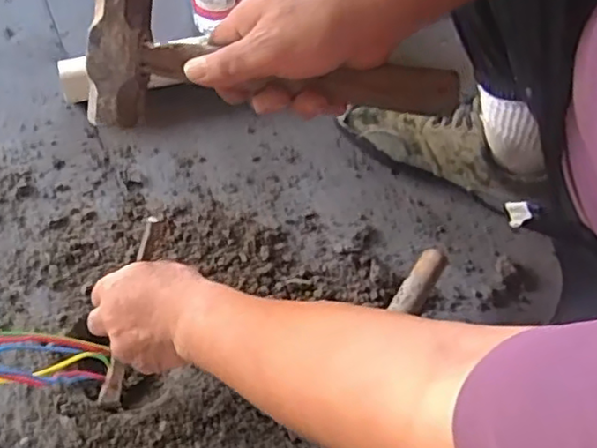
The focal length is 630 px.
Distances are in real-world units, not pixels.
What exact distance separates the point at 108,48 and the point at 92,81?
26 millimetres

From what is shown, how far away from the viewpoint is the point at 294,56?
391mm

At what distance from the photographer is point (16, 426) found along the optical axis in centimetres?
59.7

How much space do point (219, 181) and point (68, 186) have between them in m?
0.175

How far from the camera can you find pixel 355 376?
1.015 feet

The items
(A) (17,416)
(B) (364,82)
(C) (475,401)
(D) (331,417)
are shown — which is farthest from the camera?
(A) (17,416)

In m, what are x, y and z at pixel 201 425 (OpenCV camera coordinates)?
(-0.096, 0.197, 0.621)

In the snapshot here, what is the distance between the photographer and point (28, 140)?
72.0cm

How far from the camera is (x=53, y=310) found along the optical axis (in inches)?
25.37

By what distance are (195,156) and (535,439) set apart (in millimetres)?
557

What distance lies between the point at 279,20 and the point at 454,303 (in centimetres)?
41.5

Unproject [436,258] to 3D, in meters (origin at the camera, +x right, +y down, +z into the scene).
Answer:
(0.135, 0.034, 0.658)

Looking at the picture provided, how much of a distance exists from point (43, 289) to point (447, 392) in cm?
50.3

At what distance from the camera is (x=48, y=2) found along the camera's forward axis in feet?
2.655

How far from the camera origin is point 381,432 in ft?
0.953

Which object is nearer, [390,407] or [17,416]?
[390,407]

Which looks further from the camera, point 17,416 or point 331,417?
point 17,416

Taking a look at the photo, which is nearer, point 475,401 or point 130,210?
point 475,401

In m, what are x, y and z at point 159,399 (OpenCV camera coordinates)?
(-0.142, 0.178, 0.633)

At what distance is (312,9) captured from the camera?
383mm

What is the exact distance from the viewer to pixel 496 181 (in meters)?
0.691

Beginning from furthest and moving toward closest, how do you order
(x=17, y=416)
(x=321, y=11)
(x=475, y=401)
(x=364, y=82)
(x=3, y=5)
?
1. (x=3, y=5)
2. (x=17, y=416)
3. (x=364, y=82)
4. (x=321, y=11)
5. (x=475, y=401)

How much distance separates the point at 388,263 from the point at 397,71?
1.022ft
